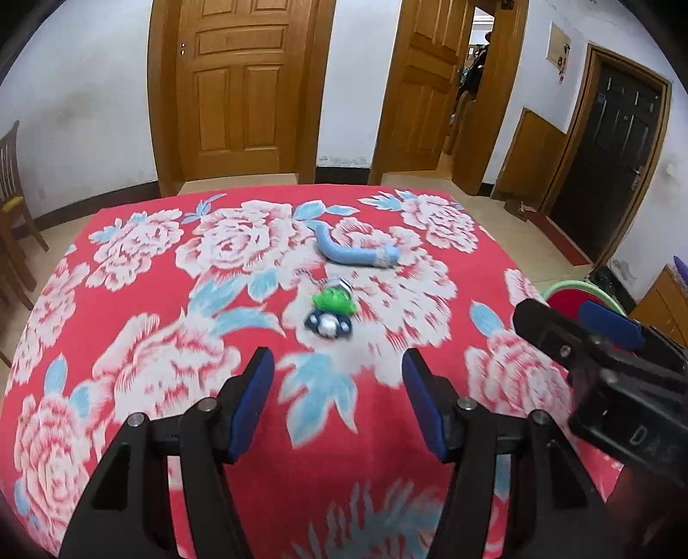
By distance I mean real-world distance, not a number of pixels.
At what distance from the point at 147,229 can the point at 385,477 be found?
1.015 ft

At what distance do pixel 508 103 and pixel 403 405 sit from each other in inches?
84.44

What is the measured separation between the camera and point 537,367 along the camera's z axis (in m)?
0.17

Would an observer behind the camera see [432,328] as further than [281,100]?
No

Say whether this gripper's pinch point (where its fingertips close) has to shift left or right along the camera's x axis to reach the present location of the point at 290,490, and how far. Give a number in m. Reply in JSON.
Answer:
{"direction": "left", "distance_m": 0.024}

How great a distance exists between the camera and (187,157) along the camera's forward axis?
1.34 meters

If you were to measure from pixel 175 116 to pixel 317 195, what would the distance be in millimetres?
1539

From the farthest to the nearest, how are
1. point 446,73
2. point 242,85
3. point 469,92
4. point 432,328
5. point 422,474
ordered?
point 469,92, point 446,73, point 242,85, point 432,328, point 422,474

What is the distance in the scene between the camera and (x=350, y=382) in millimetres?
148

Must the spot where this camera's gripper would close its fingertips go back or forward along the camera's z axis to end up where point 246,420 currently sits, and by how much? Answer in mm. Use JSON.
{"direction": "back", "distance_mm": 53}

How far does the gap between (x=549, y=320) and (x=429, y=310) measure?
11.4 cm

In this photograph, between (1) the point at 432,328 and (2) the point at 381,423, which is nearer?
(2) the point at 381,423

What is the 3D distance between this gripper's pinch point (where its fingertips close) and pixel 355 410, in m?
0.04

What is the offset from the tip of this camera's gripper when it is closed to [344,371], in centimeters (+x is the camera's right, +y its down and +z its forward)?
(0.2, 1.8, 2.2)

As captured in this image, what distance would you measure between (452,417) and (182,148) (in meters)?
1.84

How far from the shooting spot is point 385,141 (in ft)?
4.71

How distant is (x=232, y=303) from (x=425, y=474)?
0.17 m

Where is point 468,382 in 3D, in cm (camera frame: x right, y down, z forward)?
(8.6, 6.6, 15.4)

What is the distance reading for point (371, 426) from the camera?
12.9 cm

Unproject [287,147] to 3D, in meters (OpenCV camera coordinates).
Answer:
(-0.336, -0.862, 1.483)

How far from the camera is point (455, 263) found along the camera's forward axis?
0.807 ft

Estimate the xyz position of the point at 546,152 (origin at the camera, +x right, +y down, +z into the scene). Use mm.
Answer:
(1803, -1155, 1568)

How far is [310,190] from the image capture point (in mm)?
316

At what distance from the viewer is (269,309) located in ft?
0.58

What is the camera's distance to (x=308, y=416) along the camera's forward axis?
0.13 m

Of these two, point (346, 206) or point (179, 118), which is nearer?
point (346, 206)

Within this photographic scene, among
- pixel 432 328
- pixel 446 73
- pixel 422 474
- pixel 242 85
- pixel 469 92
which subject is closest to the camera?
pixel 422 474
